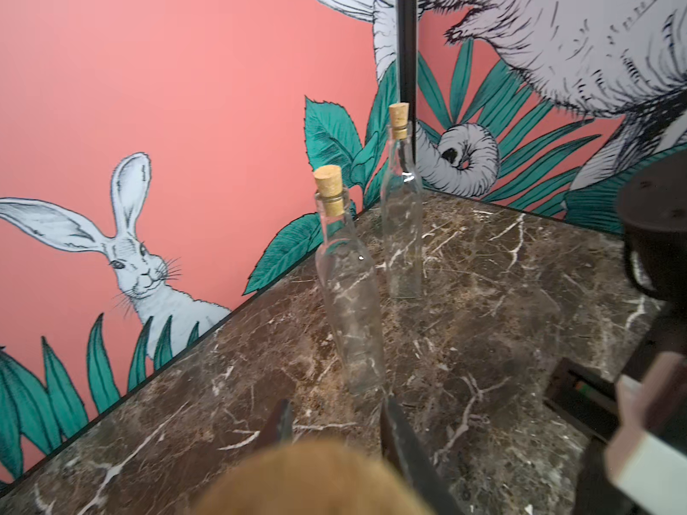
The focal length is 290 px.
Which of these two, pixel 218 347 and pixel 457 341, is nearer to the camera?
pixel 457 341

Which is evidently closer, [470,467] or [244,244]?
[470,467]

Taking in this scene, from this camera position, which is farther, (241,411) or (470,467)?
(241,411)

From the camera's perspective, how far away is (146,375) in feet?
1.535

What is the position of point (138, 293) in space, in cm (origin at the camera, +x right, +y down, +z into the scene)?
(-30.6, 5.0, 42.2)

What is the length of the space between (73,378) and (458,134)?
2.747 ft

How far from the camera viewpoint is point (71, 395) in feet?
1.301

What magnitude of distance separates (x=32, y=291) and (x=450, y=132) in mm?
801

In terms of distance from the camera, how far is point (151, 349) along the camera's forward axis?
1.513 feet

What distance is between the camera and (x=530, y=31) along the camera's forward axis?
0.511m

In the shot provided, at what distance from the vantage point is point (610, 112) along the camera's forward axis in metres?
0.497

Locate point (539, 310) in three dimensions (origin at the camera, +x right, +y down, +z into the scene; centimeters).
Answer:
(28.2, 7.1, 42.8)

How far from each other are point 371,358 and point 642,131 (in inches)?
22.44

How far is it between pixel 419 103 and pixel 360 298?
621 mm

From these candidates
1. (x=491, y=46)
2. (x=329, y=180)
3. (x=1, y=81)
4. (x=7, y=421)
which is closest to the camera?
(x=329, y=180)

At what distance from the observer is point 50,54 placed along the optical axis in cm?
28.9

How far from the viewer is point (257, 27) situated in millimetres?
433

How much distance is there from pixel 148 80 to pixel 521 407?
0.585 meters

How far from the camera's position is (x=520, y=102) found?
57.6cm

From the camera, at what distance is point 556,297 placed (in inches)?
17.37

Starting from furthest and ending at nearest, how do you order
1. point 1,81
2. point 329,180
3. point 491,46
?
point 491,46 → point 1,81 → point 329,180

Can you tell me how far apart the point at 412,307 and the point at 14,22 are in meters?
0.556

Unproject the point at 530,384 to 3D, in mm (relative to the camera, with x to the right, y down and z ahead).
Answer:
(221, 141, 355)
